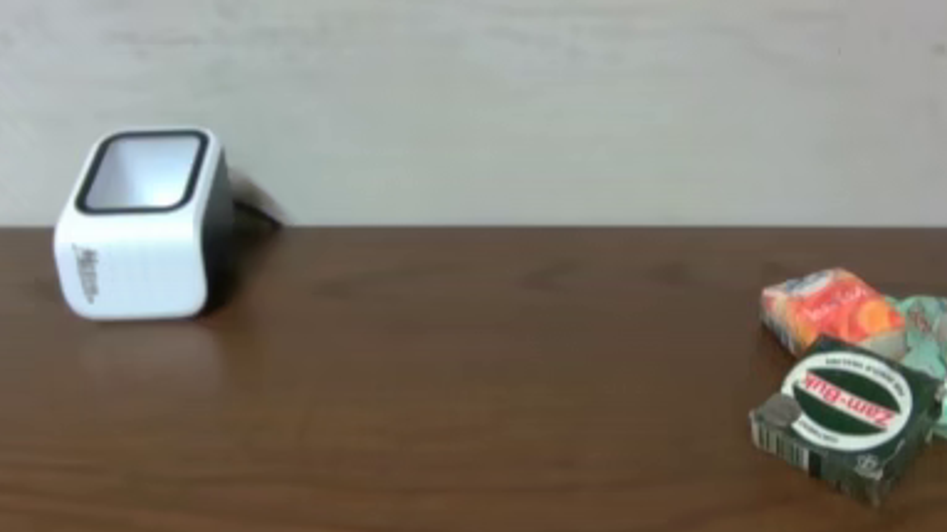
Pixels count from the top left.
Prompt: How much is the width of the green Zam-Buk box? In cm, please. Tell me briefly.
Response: The green Zam-Buk box is roughly 6.5 cm across.

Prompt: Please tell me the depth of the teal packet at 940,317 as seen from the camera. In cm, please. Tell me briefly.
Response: Relative to the camera, the teal packet at 940,317 sits at a depth of 42.7 cm.

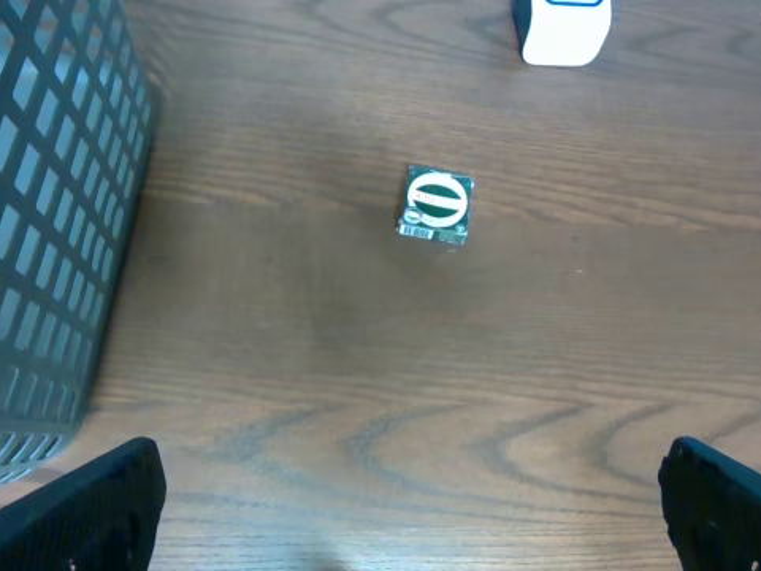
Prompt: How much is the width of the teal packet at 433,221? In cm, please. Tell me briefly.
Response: The teal packet at 433,221 is roughly 6.1 cm across.

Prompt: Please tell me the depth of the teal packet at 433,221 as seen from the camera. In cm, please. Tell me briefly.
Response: Relative to the camera, the teal packet at 433,221 sits at a depth of 47.5 cm.

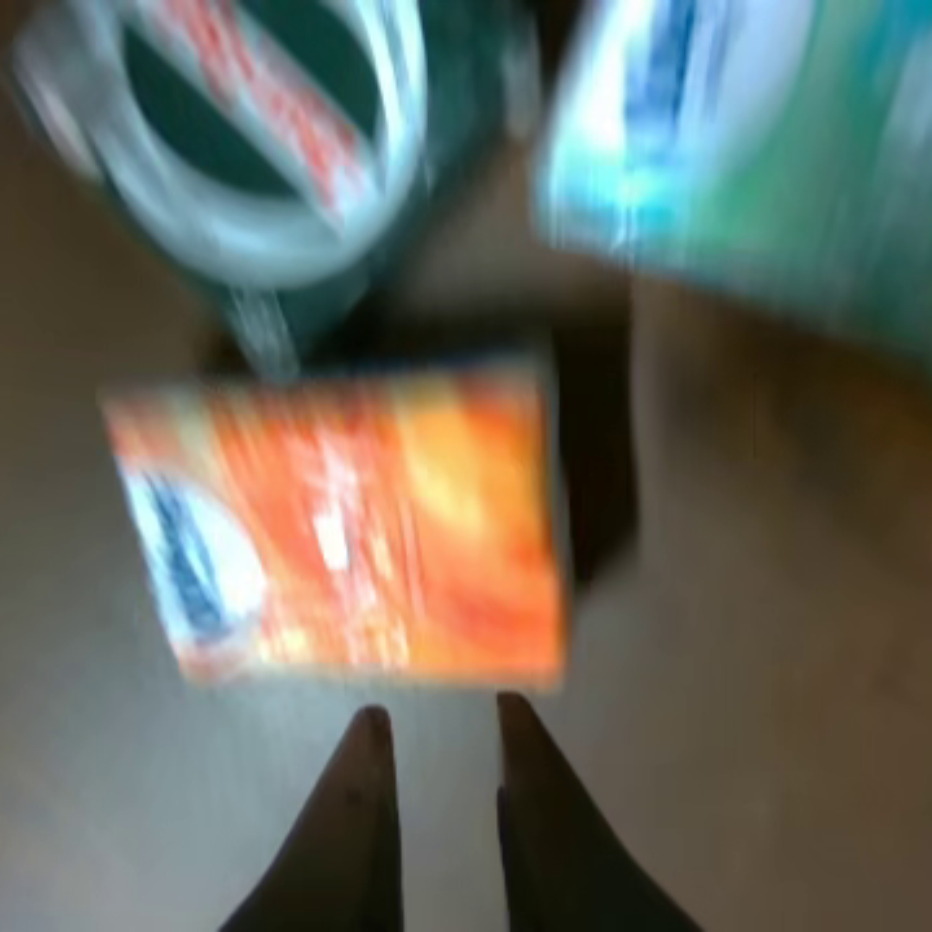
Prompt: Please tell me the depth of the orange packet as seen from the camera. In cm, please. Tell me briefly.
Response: Relative to the camera, the orange packet sits at a depth of 13.2 cm.

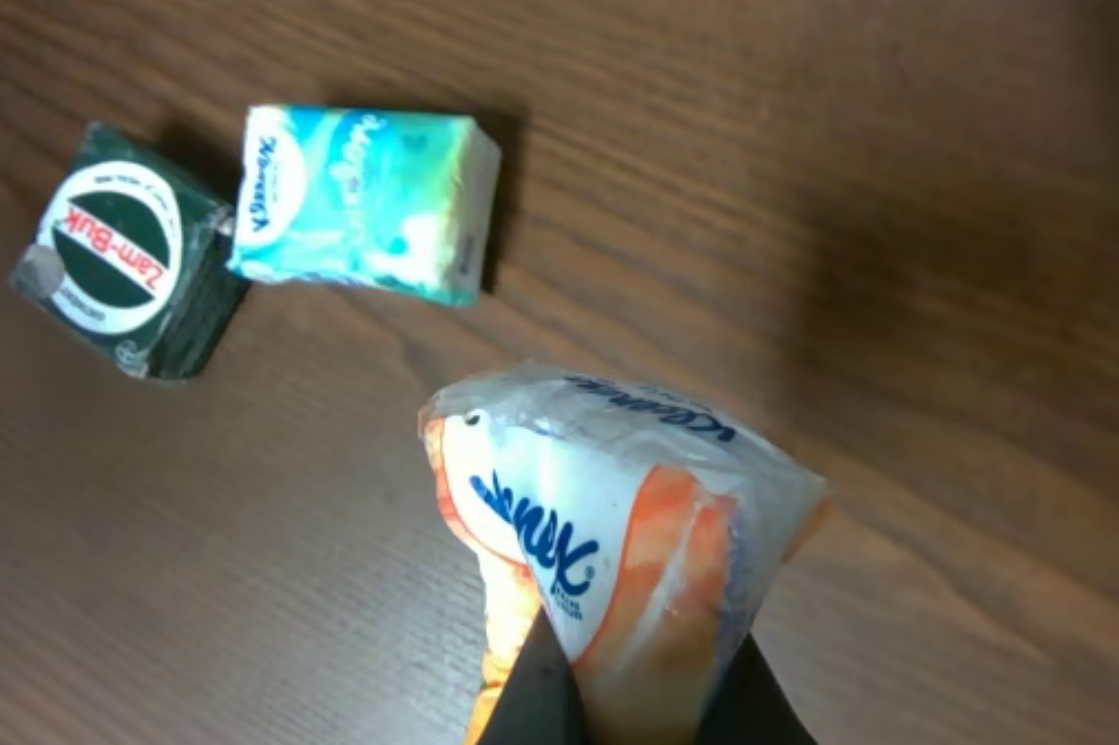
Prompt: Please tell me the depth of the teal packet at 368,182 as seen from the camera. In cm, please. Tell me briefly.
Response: Relative to the camera, the teal packet at 368,182 sits at a depth of 20.4 cm.

